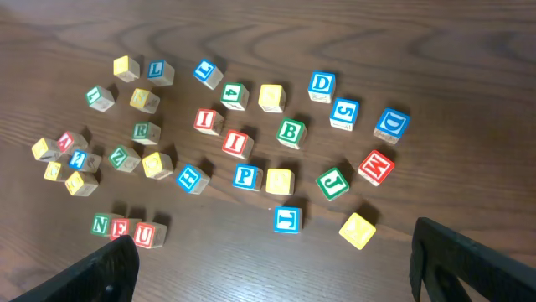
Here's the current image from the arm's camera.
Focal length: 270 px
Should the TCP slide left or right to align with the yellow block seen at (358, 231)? right
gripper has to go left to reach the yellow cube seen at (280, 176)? no
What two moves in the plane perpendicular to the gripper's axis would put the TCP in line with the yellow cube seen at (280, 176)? 1.7 cm to the right, 10.3 cm down
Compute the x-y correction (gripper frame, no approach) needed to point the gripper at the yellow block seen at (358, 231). 10.3 cm to the right, 13.9 cm down
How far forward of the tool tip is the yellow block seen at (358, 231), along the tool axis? approx. 17.0 cm
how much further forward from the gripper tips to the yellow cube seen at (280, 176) approx. 23.0 cm
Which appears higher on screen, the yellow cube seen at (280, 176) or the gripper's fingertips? the yellow cube seen at (280, 176)
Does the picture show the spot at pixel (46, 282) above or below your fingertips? below
